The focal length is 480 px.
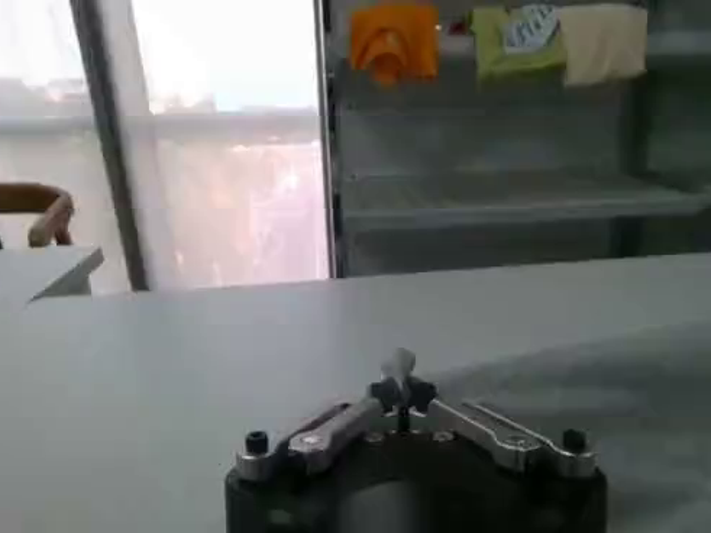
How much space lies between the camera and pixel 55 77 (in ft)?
5.21

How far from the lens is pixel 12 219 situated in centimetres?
166.0

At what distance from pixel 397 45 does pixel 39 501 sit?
0.95 meters

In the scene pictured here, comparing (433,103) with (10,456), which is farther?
(433,103)

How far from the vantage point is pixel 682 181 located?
1.32 metres

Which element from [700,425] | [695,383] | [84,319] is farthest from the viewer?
[84,319]

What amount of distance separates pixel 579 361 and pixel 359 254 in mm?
1180

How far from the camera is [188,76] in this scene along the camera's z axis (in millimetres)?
1576

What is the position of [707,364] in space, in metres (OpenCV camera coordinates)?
(0.273, 0.076, 0.358)

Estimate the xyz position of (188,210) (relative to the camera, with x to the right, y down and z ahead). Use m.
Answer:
(-0.590, -0.198, 1.717)

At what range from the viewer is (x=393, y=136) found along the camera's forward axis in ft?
4.73

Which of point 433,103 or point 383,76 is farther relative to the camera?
point 433,103

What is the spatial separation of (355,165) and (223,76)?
1.780 ft

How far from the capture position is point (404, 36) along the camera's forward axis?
97.9cm

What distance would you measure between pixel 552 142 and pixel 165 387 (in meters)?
1.42

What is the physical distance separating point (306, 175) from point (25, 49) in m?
0.97

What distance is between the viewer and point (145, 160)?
1.66m

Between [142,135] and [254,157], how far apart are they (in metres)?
0.38

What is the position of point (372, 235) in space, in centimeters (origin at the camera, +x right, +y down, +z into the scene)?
(5.6, -9.8, 151.0)

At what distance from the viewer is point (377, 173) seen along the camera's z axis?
4.845 feet

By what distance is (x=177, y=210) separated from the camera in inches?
67.59

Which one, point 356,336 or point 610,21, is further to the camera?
point 610,21

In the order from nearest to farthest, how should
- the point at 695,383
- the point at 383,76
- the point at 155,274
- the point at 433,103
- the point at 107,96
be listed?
the point at 695,383, the point at 383,76, the point at 433,103, the point at 107,96, the point at 155,274
